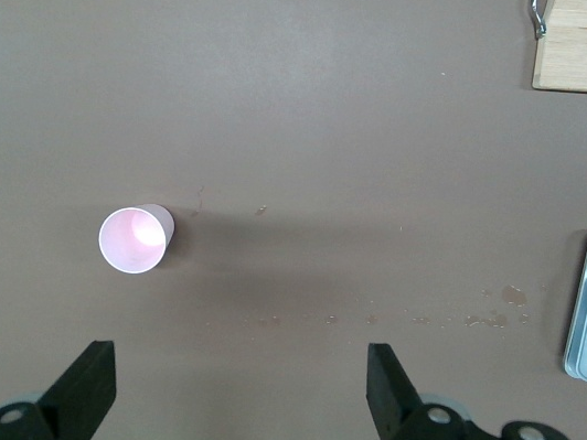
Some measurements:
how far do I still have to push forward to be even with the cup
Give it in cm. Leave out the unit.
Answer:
39
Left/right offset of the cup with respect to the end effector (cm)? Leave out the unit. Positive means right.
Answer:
-17
